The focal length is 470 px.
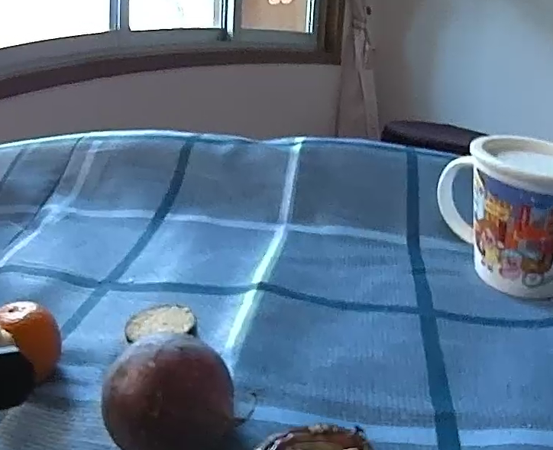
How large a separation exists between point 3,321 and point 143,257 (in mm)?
145

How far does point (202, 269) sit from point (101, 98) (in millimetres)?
1339

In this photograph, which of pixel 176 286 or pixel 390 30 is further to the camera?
pixel 390 30

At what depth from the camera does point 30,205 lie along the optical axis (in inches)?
16.78

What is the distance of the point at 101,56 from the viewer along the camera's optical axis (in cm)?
142.3

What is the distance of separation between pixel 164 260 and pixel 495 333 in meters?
0.225

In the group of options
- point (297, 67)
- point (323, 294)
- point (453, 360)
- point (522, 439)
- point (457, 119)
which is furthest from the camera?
point (457, 119)

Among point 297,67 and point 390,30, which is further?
point 390,30

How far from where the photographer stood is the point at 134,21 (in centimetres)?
157.2

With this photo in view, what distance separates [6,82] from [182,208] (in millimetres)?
1132

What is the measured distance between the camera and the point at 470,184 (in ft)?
1.165

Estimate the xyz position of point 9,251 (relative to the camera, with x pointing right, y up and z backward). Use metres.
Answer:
(-0.221, -0.009, -0.345)

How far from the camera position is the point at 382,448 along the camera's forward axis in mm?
171

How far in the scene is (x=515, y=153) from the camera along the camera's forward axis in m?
0.312

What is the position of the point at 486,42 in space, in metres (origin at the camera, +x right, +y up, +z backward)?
(1.055, 1.033, -2.179)

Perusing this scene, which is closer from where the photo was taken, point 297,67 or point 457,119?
point 297,67

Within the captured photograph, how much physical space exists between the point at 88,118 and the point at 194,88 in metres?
0.458

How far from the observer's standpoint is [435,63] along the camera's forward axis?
2.399 meters

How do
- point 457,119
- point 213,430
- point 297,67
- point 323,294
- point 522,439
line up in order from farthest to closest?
point 457,119, point 297,67, point 323,294, point 522,439, point 213,430

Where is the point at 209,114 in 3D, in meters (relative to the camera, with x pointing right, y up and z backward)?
(-0.267, 0.451, -1.845)

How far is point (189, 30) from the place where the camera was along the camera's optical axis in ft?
5.683

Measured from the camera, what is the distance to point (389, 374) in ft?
0.706

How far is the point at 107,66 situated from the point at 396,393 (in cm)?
151.3
